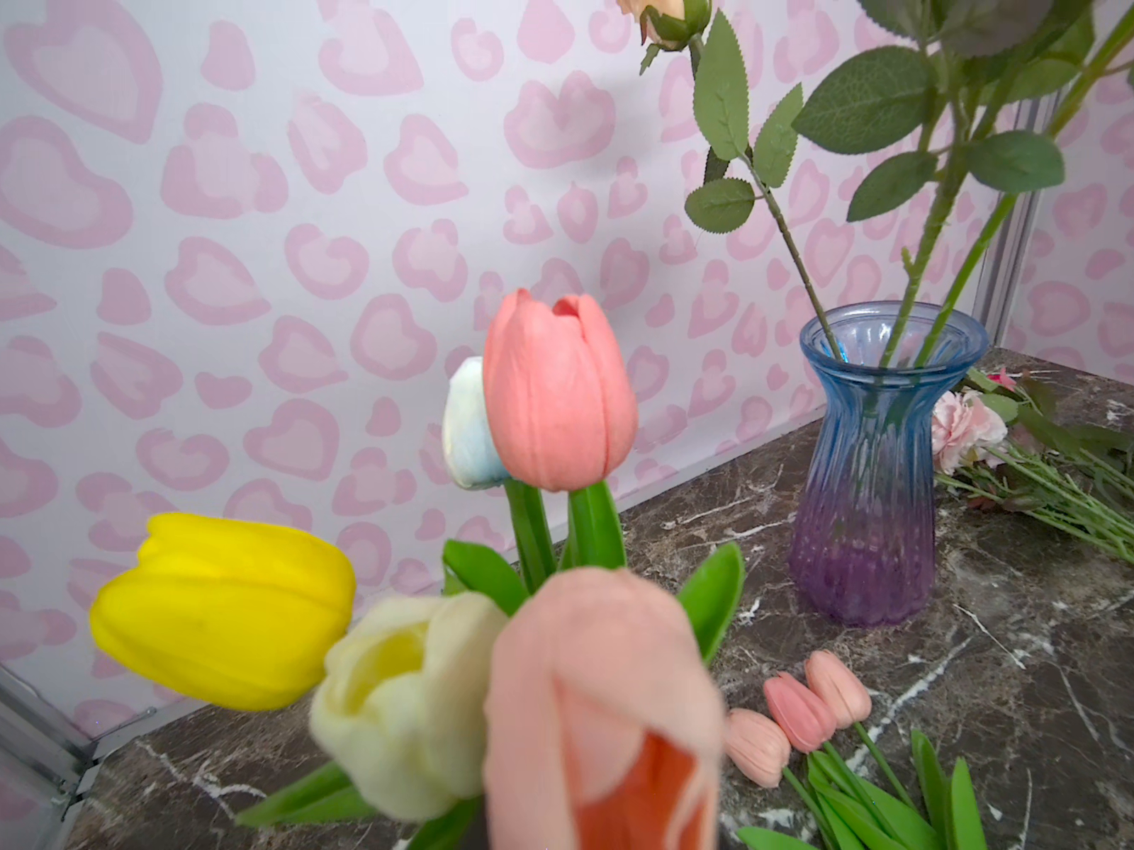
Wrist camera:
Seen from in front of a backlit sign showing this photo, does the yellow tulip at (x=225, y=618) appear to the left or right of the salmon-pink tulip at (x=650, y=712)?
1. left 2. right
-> 1
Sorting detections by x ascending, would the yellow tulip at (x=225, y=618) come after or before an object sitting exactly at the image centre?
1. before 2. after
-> 1
